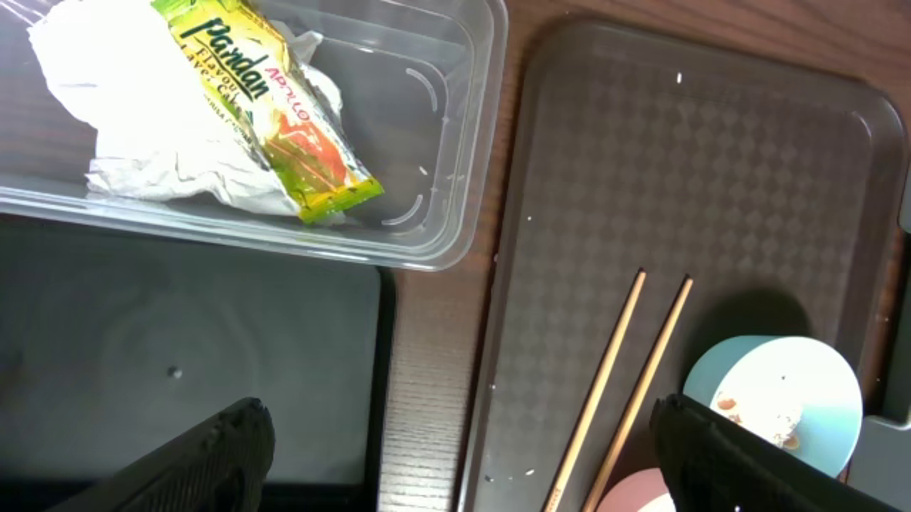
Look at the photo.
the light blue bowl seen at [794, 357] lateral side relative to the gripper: Right
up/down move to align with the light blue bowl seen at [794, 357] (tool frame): 5.4 in down
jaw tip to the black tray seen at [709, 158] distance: 12.5 in
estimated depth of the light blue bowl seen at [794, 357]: 12.9 in
